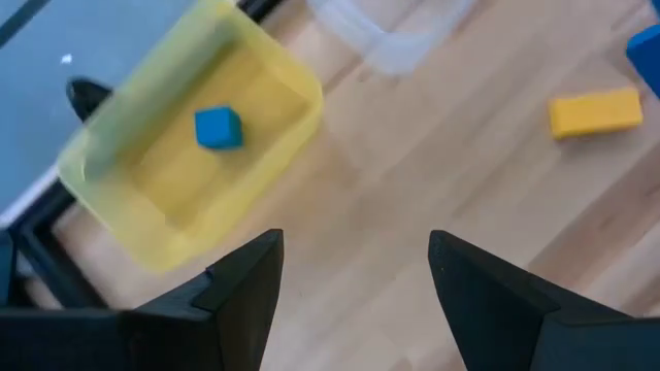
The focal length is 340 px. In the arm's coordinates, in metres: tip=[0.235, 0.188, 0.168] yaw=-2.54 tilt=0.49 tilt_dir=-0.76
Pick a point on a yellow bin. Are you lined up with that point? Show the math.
Yellow bin: pixel (191, 155)
Going straight down, the gripper lands at: (368, 237)
Error right in the picture ~ -0.162 m
Error up in the picture ~ 0.075 m
Picture right, in the arm's axes = (cos(yaw), sin(yaw)) = (cos(-2.54), sin(-2.54)) = (-0.824, -0.566)
Picture up, in the arm's axes = (-sin(yaw), cos(yaw)) = (0.566, -0.824)
Move = error right * picture right + error up * picture up = -0.162 * (-0.824, -0.566) + 0.075 * (0.566, -0.824) = (0.176, 0.030) m
Goal = tip + move = (0.235, 0.188) + (0.176, 0.030) = (0.411, 0.218) m
Length of the move = sqrt(0.176**2 + 0.030**2) = 0.179 m
Lined up (within 0.02 m)? 0.179 >= 0.02, so no
